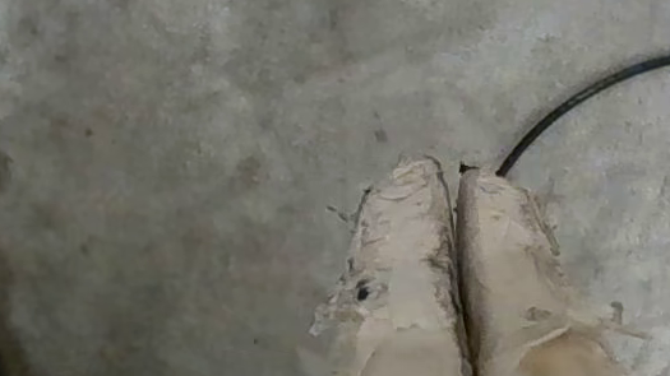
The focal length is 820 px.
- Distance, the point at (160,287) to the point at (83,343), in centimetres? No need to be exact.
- Just about 7 cm.
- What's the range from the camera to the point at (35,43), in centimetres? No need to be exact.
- Roughly 49 cm.
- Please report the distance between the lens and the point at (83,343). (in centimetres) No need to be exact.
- Depth: 54 cm.
